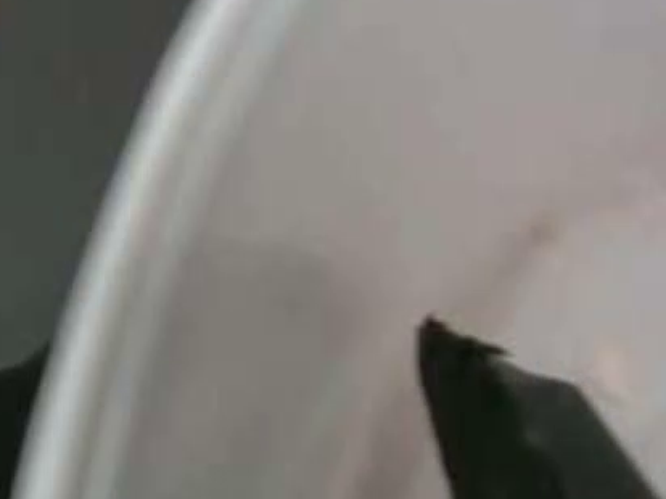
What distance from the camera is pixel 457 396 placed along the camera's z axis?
0.12 m

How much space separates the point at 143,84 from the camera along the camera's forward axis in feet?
0.65

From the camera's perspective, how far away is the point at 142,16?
0.21 m

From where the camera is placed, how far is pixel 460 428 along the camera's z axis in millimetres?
121

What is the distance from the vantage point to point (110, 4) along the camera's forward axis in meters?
0.21
